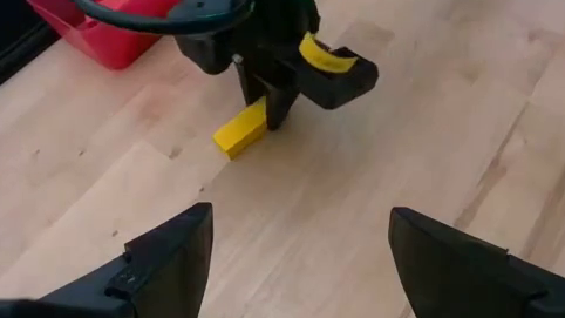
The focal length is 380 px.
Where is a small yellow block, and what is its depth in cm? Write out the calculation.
Position in the image: (245, 128)
Edge pixels: (237, 116), (256, 140)
Span in the image = sqrt((256 - 237)^2 + (140 - 116)^2) = 31 px
Physical span ≈ 2.8 cm
Depth = focal length * physical span / span in the image = 380 * 2.8 / 31 = 34.3 cm
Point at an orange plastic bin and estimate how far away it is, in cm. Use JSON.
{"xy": [113, 45], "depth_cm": 40.3}
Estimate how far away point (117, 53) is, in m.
0.412
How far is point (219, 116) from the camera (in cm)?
37.8
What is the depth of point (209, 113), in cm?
38.3
